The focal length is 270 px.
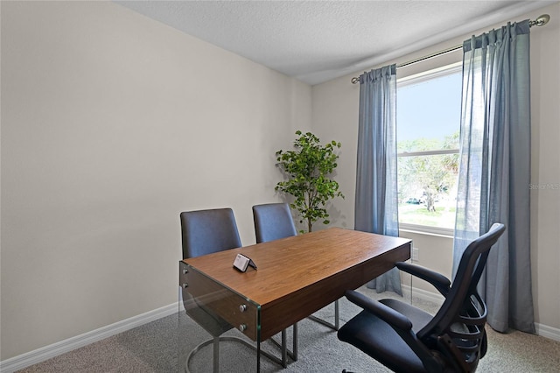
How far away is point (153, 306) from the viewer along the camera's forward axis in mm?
2336

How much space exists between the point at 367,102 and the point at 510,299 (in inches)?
89.5

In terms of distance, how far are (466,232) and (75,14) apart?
3.55m

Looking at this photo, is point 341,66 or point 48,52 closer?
point 48,52

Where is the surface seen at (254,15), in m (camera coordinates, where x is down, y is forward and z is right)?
(-1.42, 2.21, -0.21)

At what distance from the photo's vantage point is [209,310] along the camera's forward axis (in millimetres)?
1273

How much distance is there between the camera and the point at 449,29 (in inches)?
95.2

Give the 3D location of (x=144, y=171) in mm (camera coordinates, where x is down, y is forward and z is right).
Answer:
(-131, 2270, -1154)

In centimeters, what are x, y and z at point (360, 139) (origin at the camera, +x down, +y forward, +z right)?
(-56, 320, 96)

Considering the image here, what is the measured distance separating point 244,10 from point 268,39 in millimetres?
495

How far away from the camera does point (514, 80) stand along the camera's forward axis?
2121mm

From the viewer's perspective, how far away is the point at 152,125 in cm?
232

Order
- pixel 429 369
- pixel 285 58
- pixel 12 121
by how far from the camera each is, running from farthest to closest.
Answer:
pixel 285 58
pixel 12 121
pixel 429 369

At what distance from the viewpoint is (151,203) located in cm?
231

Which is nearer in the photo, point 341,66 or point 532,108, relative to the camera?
point 532,108

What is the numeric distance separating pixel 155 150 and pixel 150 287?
47.3 inches

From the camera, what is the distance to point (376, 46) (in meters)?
2.76

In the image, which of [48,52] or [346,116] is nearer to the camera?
[48,52]

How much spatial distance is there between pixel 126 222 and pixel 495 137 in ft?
10.2

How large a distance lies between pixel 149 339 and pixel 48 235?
104cm

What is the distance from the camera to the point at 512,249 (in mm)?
2135

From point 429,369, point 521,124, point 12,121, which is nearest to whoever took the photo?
point 429,369

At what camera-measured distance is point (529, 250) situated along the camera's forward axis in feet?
6.86
